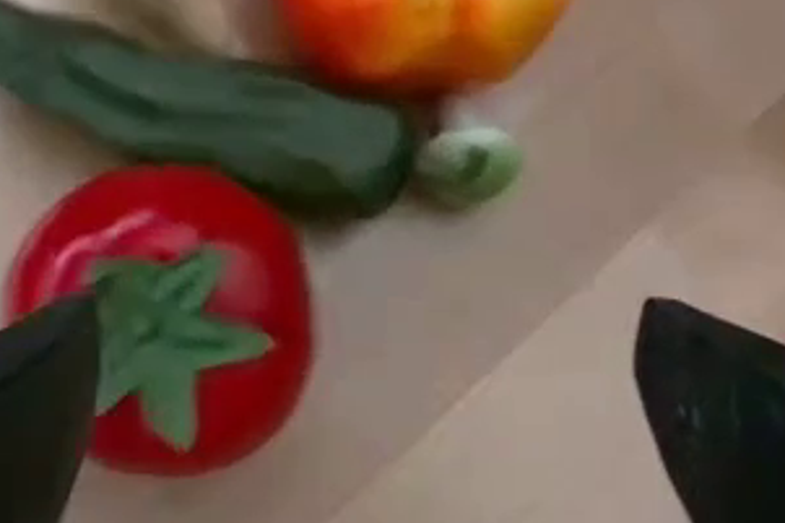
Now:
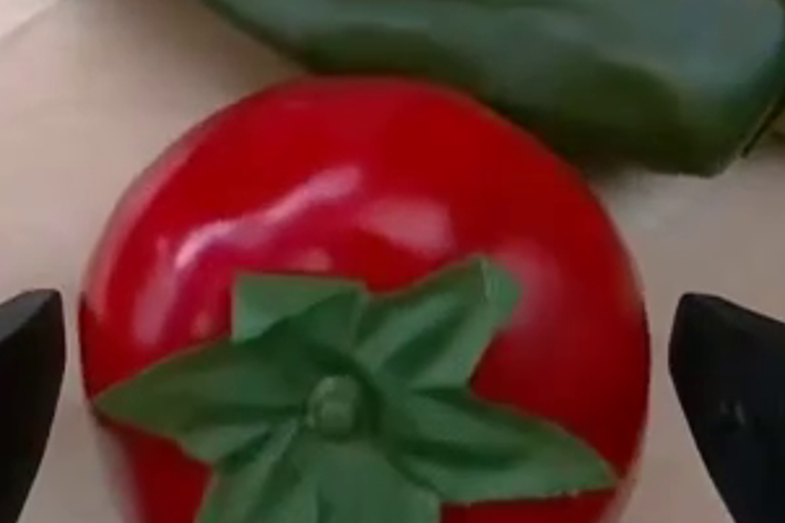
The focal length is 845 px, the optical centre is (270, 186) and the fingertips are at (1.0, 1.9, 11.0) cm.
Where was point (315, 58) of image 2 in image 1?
[138, 157]
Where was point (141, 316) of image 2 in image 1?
[41, 291]
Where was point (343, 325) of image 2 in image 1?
[144, 281]
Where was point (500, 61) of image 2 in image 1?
[245, 156]
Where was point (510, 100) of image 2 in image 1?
[257, 180]
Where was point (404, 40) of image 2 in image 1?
[192, 146]
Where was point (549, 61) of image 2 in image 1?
[271, 155]
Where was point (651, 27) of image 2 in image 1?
[325, 134]
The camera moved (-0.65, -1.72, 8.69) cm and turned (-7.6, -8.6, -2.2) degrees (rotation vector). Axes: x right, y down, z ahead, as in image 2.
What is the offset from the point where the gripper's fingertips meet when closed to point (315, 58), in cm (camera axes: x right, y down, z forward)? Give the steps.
In image 1: (138, 157)
Lens distortion: small
Without the rotation = (138, 157) rotated by (7.6, 8.6, 2.2) degrees = (268, 42)
Disparity in x = 268 − 315 = -47 px
Pixels from centre = 268 − 270 = -2 px
Depth = (focal length × move right − pixels from centre × move ahead) ÷ disparity = (845 × (-0.65) − (-2) × 8.69) ÷ (-47) = (-549.25 − (-17.38)) ÷ (-47) = -531.87 ÷ (-47) = 11.3 cm
Right of the camera = (x − centre x) × depth ÷ focal length = (315 − 270) × 11.3 ÷ 845 = 0.6 cm
Down from the camera = (y − centre y) × depth ÷ focal length = (58 − 186) × 11.3 ÷ 845 = -1.7 cm
Offset = (right, down, depth) − fingertips = (0.6, -1.7, 11.3) − (1.0, 1.9, 11.0) = (-0.4, -3.6, 0.3) cm
Is that point where the fingertips would close? no
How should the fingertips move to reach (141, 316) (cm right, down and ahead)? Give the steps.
In image 1: (41, 291)
Lens distortion: small
Without the rotation = (41, 291) rotated by (7.6, 8.6, 2.2) degrees = (172, 171)
Disparity in y = 171 − 316 = -145 px
Pixels from centre = 171 − 186 = -15 px
Depth = (focal length × move down − pixels from centre × move ahead) ÷ disparity = (845 × (-1.72) − (-15) × 8.69) ÷ (-145) = (-1453.4 − (-130.35)) ÷ (-145) = -1323.05 ÷ (-145) = 9.1 cm
Right of the camera = (x − centre x) × depth ÷ focal length = (141 − 270) × 9.1 ÷ 845 = -1.4 cm
Down from the camera = (y − centre y) × depth ÷ focal length = (316 − 186) × 9.1 ÷ 845 = 1.4 cm
Offset = (right, down, depth) − fingertips = (-1.4, 1.4, 9.1) − (1.0, 1.9, 11.0) = (-2.4, -0.5, -1.9) cm
Is that point where the fingertips would close? maybe
